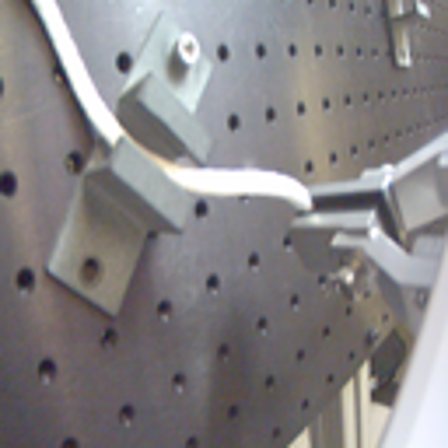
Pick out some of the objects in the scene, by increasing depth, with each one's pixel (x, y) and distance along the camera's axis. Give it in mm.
metal clamp: [124, 194], 114 mm
gray bracket: [120, 197], 120 mm
gray bracket: [169, 75], 143 mm
silver screw: [187, 50], 147 mm
gray bracket: [400, 19], 270 mm

